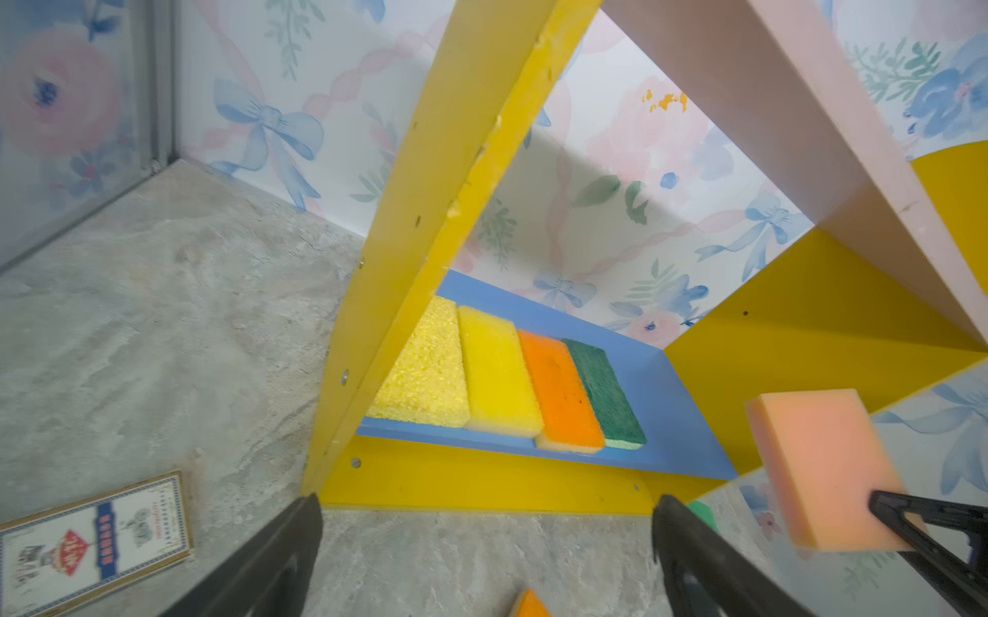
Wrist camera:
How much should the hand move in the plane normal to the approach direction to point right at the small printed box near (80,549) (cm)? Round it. left 25 cm, down 13 cm
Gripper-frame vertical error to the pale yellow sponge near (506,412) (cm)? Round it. down 10 cm
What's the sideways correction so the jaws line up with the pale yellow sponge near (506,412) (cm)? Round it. right 2 cm
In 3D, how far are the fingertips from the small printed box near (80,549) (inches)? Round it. around 12 in
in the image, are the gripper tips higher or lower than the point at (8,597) higher
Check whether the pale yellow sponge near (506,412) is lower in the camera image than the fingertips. no
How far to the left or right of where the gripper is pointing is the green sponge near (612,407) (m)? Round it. right 0.14 m
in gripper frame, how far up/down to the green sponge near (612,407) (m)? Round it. down 0.15 m
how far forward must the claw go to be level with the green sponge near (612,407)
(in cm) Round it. around 22 cm
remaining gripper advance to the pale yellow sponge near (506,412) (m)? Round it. around 0.15 m
